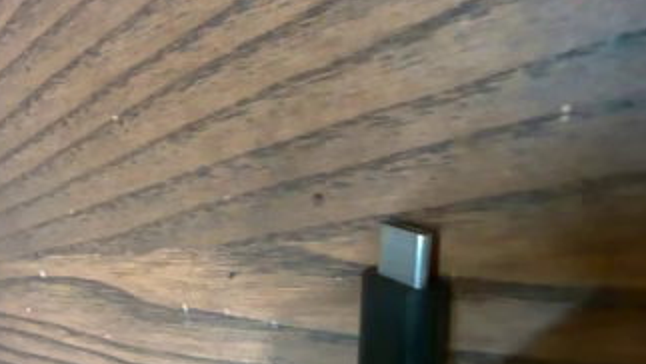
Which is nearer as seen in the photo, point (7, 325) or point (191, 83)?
point (191, 83)

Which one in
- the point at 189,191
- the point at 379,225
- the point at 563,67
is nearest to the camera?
the point at 563,67

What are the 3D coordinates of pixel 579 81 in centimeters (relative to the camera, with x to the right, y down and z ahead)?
(2.7, -1.1, 6.9)

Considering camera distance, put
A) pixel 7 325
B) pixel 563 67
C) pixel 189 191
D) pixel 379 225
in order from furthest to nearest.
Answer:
pixel 7 325 → pixel 189 191 → pixel 379 225 → pixel 563 67

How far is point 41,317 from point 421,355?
122 millimetres

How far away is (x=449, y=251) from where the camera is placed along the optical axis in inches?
3.36

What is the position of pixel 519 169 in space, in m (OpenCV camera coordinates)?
(0.023, -0.001, 0.076)

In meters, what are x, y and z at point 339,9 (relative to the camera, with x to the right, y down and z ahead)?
(0.002, -0.022, 0.085)

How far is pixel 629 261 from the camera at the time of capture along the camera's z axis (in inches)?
2.80

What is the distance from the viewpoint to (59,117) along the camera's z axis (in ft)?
0.437

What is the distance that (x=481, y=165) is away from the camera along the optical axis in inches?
3.11

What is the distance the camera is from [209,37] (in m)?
0.100

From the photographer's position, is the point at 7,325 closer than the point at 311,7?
No

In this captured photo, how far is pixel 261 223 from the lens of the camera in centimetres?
10.6

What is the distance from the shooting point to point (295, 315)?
0.354 feet

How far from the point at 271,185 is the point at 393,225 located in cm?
2.3

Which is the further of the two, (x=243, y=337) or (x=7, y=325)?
(x=7, y=325)

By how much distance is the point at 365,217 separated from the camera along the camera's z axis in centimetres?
9.2

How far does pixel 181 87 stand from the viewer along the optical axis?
108 millimetres

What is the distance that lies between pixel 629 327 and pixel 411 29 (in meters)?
0.043

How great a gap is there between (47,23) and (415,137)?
0.081m

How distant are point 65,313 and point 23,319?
0.026m

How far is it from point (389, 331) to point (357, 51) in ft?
0.124
